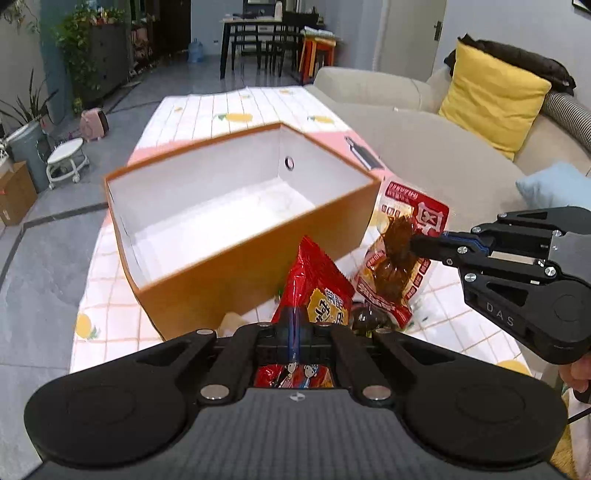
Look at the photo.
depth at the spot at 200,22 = 327.4 cm
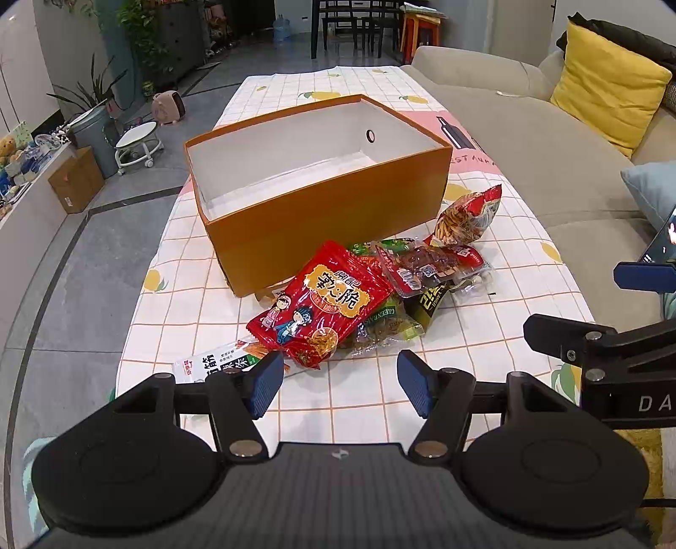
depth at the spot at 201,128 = 159.8 cm
